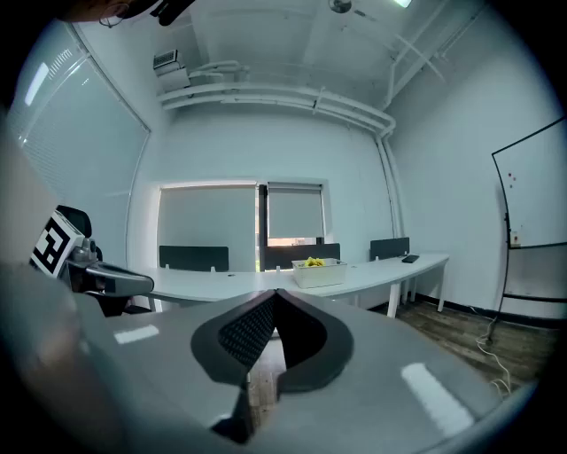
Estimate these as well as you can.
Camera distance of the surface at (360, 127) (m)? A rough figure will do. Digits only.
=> 1.8
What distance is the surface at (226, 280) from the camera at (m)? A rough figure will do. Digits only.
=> 0.9
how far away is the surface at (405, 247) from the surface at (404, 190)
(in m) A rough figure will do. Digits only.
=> 0.9
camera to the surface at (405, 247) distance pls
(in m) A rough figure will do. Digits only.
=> 1.4
